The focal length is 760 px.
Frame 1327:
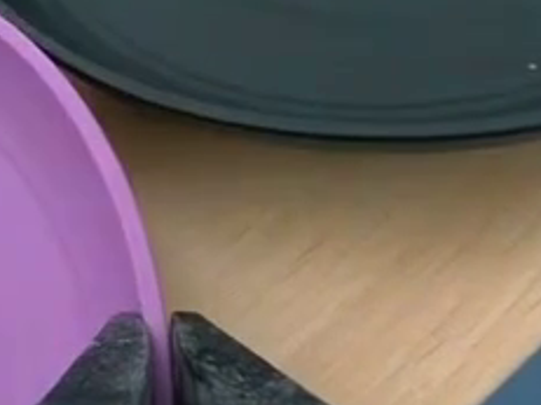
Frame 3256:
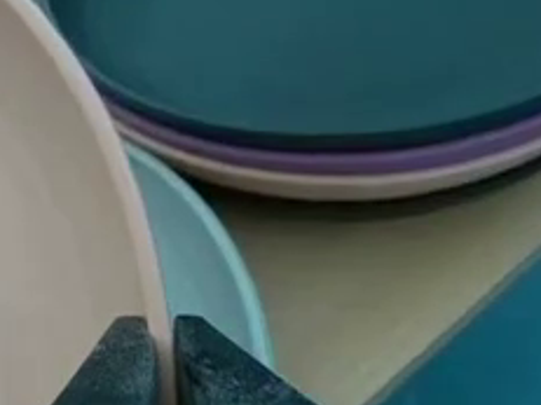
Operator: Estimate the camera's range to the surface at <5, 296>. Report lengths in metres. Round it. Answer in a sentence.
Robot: It's roughly 0.12 metres from the lens.
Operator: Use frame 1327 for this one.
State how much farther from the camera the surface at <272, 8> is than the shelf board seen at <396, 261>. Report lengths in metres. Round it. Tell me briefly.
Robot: Something like 0.02 metres.
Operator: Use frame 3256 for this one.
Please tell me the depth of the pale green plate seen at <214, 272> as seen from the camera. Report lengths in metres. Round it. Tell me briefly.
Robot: Roughly 0.20 metres from the viewpoint.
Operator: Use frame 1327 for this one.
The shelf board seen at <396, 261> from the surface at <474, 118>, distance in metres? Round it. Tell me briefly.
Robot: ~0.03 metres
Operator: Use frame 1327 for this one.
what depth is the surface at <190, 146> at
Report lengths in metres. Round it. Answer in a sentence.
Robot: That's 0.15 metres.
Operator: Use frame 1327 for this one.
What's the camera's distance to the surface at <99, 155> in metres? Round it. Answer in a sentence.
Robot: It's roughly 0.11 metres from the lens.
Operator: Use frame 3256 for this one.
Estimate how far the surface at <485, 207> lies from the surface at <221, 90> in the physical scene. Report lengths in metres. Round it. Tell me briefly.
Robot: Estimated: 0.09 metres.
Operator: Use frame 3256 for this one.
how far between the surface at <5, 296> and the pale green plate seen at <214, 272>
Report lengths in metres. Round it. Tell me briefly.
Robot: Around 0.08 metres.
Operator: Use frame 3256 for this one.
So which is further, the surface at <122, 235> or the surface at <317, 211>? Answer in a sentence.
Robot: It's the surface at <317, 211>.
